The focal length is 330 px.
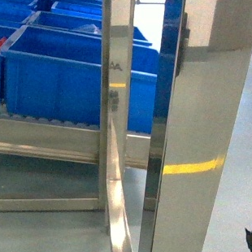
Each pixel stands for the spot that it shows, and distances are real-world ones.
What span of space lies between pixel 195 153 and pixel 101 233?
757mm

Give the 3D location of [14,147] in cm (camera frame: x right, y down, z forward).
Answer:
(-30.6, 5.9, 86.6)

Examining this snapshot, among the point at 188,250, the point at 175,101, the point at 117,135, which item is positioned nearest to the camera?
the point at 175,101

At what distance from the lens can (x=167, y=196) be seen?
206mm

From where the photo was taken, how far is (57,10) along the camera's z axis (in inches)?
67.43

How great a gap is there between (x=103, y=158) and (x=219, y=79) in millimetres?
645

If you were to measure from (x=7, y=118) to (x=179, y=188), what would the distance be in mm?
720

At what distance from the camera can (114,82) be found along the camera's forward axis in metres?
0.709

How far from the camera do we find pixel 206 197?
208mm

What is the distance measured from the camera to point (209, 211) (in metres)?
0.212

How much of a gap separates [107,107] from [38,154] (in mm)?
270

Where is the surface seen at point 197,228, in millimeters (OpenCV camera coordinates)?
(48, 69, 219)

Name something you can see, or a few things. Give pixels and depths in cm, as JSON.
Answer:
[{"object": "steel post", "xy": [202, 139], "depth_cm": 18.9}]

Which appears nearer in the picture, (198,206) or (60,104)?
(198,206)

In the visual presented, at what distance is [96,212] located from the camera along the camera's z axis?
96.1 cm

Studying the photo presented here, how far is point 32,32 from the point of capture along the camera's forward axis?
1.085 meters

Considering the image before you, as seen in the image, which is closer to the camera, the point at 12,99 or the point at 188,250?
the point at 188,250

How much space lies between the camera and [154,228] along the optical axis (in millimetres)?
219
